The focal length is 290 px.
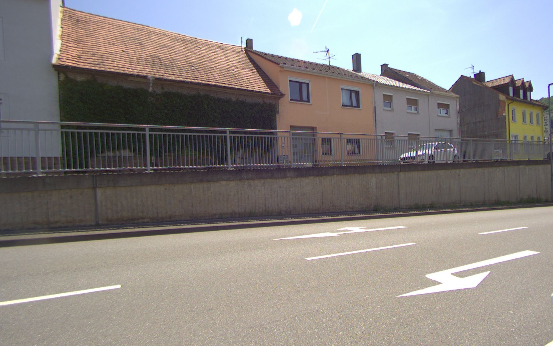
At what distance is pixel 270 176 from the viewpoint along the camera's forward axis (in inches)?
408

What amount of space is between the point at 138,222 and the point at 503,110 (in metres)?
42.4

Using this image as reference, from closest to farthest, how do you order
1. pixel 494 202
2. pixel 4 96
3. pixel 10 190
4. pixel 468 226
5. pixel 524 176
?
pixel 10 190 → pixel 468 226 → pixel 4 96 → pixel 494 202 → pixel 524 176

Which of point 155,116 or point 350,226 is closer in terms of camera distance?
point 350,226

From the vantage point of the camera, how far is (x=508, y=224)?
9.49 metres

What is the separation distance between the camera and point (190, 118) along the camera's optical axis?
15414 millimetres

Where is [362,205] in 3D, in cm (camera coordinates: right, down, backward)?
(366, 132, -1241)

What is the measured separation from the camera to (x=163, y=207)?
863 cm

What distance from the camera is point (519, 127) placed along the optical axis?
3786 centimetres

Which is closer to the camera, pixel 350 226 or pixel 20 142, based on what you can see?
pixel 350 226

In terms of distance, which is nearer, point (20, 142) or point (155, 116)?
point (20, 142)

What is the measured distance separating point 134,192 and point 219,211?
2.51 meters

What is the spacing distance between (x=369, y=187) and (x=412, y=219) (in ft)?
8.80

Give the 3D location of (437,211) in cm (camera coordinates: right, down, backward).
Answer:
(733, 168, -1324)

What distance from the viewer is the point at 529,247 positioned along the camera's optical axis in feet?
21.1

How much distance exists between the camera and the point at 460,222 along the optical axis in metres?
10.0

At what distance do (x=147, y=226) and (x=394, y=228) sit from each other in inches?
270

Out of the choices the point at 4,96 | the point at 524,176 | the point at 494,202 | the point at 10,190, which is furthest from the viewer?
the point at 524,176

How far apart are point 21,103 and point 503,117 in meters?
44.6

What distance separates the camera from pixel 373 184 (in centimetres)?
1288

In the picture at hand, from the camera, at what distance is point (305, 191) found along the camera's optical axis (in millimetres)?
11072

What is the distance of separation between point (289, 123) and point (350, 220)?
1048 centimetres

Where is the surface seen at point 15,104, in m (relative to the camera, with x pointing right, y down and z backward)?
(-10.45, -2.63, -11.95)
